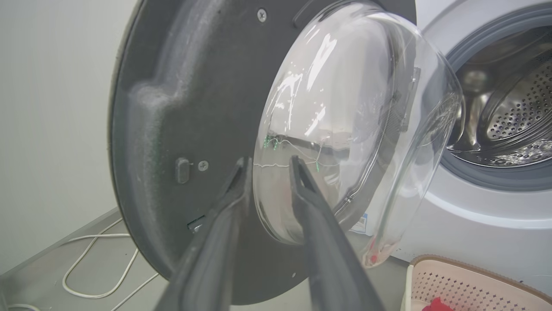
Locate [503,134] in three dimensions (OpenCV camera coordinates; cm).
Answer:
(71.1, -4.5, 62.5)

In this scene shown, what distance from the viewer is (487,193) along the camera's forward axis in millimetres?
440

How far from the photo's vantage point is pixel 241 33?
10.9 centimetres

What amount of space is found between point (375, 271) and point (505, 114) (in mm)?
621

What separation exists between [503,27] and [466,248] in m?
0.48

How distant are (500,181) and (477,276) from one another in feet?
0.71

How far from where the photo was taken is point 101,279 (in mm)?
603

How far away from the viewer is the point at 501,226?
17.15 inches

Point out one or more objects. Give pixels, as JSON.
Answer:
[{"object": "pale wall", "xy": [51, 108]}, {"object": "white cable", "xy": [77, 265]}]

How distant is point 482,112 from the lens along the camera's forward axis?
65.0cm

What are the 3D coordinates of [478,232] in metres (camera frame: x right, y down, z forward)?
(0.469, 0.192, 0.465)

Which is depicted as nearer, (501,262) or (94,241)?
(501,262)

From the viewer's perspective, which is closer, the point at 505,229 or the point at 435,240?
the point at 505,229

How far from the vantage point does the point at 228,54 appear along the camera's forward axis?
107mm

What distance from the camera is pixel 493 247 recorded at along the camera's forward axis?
461 mm

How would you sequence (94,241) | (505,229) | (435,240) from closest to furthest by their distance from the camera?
(505,229) → (435,240) → (94,241)

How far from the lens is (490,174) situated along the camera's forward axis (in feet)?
1.42

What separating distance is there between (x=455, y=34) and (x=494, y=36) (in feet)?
0.19
